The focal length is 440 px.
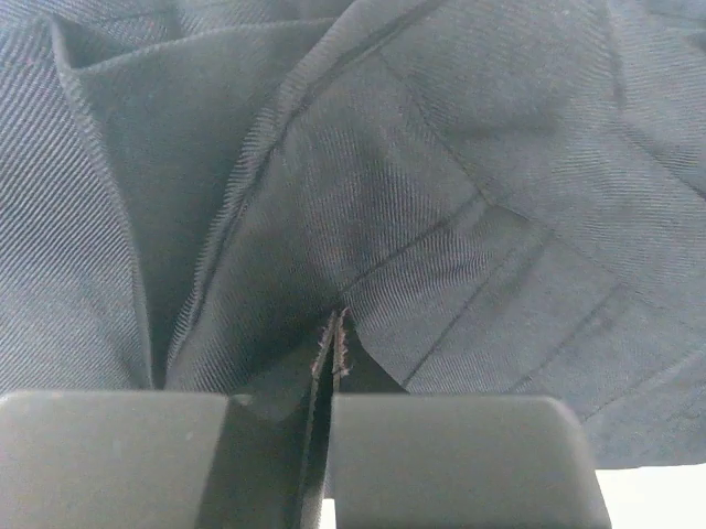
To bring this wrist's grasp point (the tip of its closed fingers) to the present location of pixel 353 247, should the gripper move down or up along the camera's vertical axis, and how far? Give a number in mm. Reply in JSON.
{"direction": "up", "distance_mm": 23}

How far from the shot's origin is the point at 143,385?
0.400 ft

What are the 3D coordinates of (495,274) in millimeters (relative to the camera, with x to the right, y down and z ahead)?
(47, 2, 144)

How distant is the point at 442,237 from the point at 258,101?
0.066 m

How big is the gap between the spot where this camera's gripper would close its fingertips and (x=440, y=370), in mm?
42

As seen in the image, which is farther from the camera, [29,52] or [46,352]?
[46,352]

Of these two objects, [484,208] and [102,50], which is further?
[484,208]

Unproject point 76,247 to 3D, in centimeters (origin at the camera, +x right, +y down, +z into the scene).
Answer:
(-6.7, -0.5, 10.5)

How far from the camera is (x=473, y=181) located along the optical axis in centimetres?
13.7

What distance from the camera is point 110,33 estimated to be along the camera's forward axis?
0.094 metres

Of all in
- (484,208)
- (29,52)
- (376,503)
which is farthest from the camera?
(484,208)

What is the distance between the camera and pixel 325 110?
0.375 ft

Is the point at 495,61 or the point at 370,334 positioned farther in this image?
the point at 370,334

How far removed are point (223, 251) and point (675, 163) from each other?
0.147 metres

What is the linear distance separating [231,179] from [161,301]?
38 mm

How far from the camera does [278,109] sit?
111mm

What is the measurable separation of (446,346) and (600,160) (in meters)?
0.078

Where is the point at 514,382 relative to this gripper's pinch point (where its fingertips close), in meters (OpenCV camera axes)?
(0.069, 0.028, 0.020)

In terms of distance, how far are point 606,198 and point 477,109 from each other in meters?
0.054

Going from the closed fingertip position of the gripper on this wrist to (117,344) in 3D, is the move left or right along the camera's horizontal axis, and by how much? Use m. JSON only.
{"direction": "left", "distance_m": 0.058}

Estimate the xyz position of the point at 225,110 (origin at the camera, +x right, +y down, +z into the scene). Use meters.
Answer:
(-0.032, -0.039, 0.107)

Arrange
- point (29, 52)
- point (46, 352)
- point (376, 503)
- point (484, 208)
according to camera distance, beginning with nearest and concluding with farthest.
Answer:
point (376, 503) → point (29, 52) → point (46, 352) → point (484, 208)

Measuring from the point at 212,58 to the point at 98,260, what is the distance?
57 mm

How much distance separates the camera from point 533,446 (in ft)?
0.103

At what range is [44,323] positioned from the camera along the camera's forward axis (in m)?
0.108

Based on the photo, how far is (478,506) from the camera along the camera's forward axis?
2.9 cm

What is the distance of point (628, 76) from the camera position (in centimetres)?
12.8
